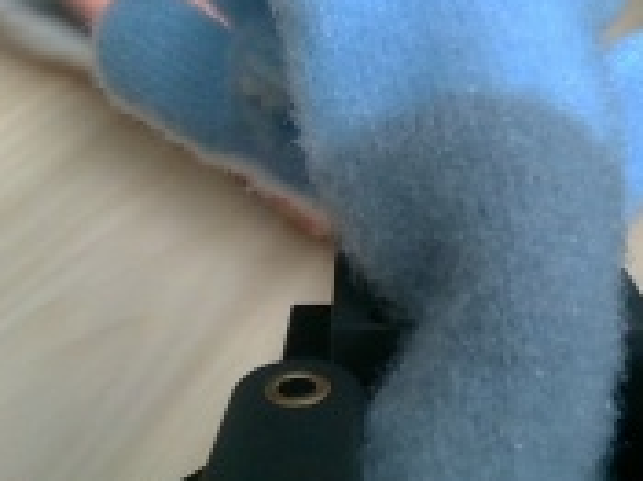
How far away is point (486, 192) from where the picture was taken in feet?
0.27

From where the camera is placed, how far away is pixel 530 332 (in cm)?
7.6

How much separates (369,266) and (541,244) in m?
0.02

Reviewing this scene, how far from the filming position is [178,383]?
231 millimetres

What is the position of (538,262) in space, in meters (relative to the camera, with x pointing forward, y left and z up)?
(0.079, -0.022, -0.002)

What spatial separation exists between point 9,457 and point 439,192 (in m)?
0.17

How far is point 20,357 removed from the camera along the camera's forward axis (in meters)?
0.23

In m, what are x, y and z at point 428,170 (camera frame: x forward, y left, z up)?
(0.085, -0.012, 0.008)

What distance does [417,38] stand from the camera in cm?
8.7

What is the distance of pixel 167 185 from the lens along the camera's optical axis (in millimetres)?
260

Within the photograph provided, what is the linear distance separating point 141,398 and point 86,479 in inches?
0.97

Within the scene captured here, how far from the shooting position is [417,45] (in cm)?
8.7

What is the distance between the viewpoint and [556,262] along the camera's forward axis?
0.258 ft

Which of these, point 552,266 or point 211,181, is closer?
point 552,266

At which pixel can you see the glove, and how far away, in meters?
[446, 49], 0.087 meters

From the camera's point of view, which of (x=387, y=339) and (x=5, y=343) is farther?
(x=5, y=343)

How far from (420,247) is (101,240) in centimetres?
17.8

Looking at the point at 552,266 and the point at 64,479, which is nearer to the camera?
the point at 552,266
